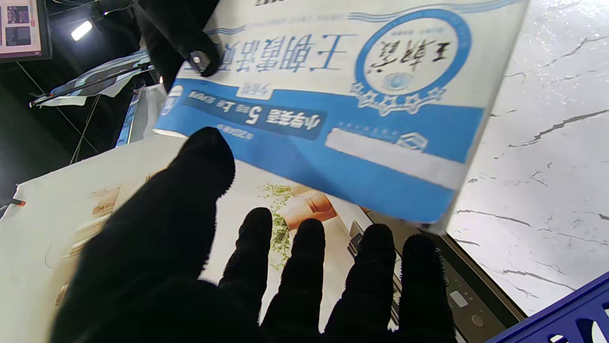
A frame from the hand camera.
Could you estimate how far the point at (x=484, y=68) is from the camera?
9.2 cm

how far away is the point at (x=430, y=134) from the camera in this shot
9.6 cm

Range to the point at (x=574, y=176)?
21.0 cm

From the point at (x=352, y=85), how far is the point at (x=430, y=134)?
4.2 cm

How far is the point at (x=352, y=85) from me, looking through this camera?
12.0 cm

Quick sanity check: the point at (x=571, y=50) more than 10 cm out from the camera? Answer yes or no.
yes

What is the direct line distance between the point at (x=484, y=68) and the point at (x=34, y=122)?
470.8 cm

Distance from the point at (x=574, y=176) to the point at (x=29, y=88)?
499.5 cm

